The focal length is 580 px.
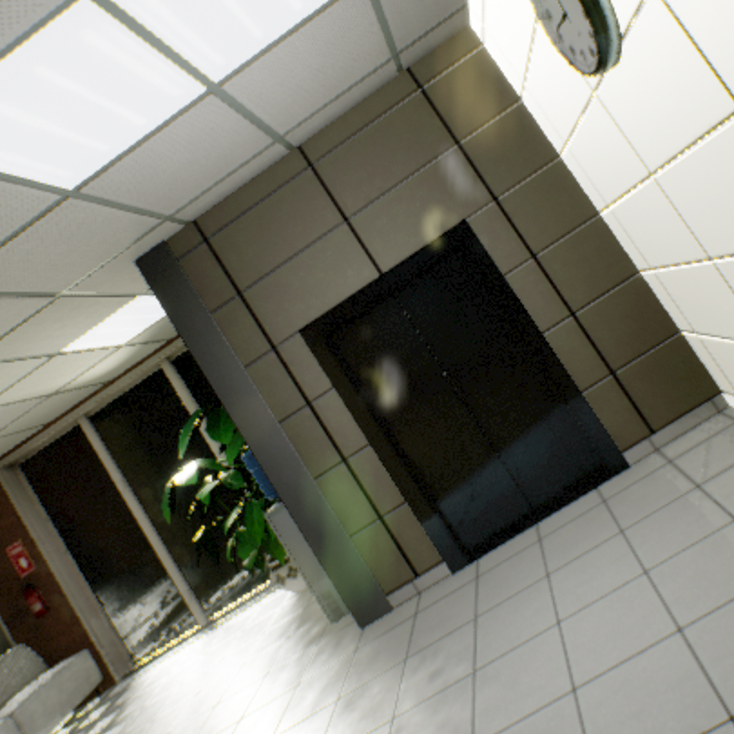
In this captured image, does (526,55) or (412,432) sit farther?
(412,432)

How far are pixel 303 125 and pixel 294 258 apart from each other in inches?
38.3

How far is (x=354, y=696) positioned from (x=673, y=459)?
246 centimetres

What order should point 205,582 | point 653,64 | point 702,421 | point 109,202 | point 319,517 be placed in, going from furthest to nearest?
point 205,582 > point 319,517 > point 702,421 > point 109,202 > point 653,64

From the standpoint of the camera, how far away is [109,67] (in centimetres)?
250

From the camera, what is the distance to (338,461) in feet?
14.8

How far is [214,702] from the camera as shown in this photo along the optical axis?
5.25 meters

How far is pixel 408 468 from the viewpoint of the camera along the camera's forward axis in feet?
14.4

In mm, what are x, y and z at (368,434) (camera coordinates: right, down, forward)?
(33, 465, 4411)

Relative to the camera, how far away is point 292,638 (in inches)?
214

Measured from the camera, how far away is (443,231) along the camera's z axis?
4143 millimetres

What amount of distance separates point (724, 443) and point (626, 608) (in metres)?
1.40

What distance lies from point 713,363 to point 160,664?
7180mm

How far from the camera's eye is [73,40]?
2.25 meters

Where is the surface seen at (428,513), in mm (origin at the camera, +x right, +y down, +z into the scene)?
(472, 1040, 4392)

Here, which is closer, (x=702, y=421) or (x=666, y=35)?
(x=666, y=35)

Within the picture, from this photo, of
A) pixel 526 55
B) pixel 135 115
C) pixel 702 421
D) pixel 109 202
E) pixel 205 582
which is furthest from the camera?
pixel 205 582

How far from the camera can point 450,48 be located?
13.0 feet

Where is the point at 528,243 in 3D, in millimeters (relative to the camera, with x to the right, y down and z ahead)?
(1176, -907, 4034)

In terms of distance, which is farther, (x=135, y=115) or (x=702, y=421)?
(x=702, y=421)

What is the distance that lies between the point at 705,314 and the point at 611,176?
0.97 meters

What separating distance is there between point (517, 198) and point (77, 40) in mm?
2843

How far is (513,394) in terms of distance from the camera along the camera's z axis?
4.30 metres
